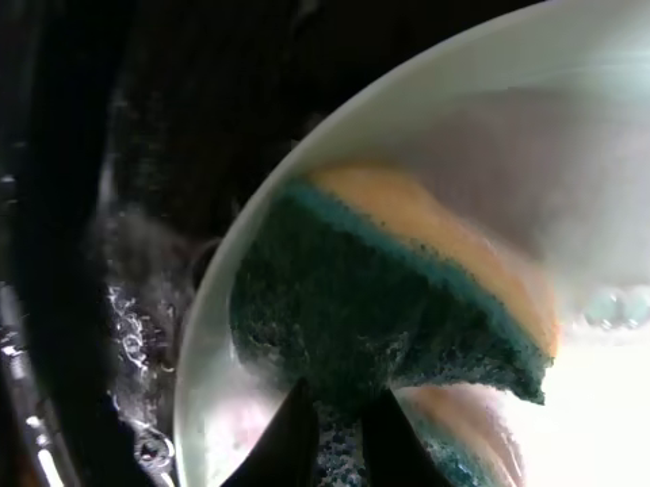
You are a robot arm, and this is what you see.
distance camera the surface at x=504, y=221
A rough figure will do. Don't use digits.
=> nine centimetres
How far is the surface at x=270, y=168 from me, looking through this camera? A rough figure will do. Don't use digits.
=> nine centimetres
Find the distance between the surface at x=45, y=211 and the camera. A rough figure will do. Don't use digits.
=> ten centimetres
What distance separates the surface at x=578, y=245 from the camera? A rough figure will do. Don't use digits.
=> nine centimetres
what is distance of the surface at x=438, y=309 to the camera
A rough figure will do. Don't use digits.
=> nine centimetres
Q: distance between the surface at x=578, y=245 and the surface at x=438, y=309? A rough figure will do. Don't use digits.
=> four centimetres
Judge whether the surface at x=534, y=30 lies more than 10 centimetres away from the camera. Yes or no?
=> no
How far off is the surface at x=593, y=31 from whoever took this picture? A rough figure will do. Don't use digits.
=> eight centimetres
